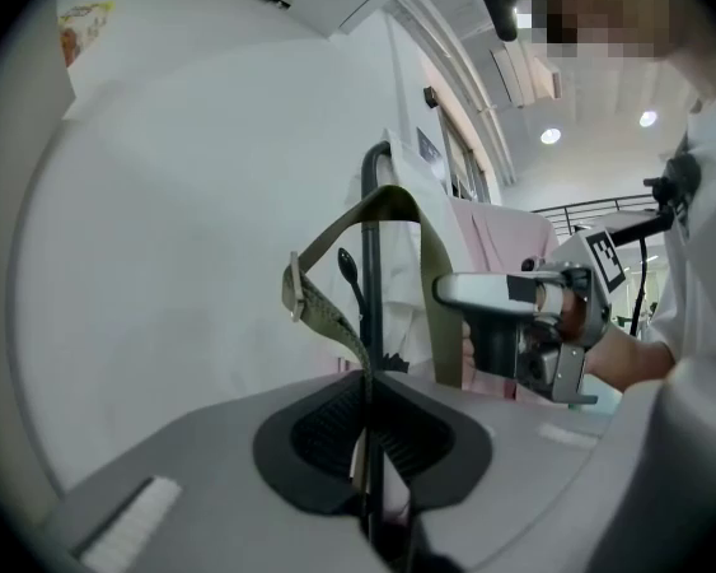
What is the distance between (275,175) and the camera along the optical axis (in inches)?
14.01

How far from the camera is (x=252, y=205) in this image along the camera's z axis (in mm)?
328

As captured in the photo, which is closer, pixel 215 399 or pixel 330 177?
pixel 215 399

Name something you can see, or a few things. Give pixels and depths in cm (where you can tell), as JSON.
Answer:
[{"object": "pole", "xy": [371, 275], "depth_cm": 22.8}, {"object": "knobbed hook", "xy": [347, 265], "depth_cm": 20.5}, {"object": "strap", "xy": [402, 203]}]

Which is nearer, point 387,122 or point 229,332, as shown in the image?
point 229,332

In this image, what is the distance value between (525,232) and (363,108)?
27.55 inches

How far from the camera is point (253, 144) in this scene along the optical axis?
0.319 metres

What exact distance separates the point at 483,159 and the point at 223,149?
5.466 meters

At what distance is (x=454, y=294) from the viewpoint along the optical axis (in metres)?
0.138

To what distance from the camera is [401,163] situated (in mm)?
251

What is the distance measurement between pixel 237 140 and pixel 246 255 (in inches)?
9.46

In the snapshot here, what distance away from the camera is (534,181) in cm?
391.5

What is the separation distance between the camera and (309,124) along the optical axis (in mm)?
408

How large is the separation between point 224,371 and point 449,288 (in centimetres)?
36.6

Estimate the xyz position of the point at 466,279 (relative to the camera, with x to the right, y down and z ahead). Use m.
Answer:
(0.083, -0.005, 0.134)

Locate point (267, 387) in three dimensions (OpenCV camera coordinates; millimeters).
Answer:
(-177, 197, 334)

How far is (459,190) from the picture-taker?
6.419ft

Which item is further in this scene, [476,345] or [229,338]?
[229,338]
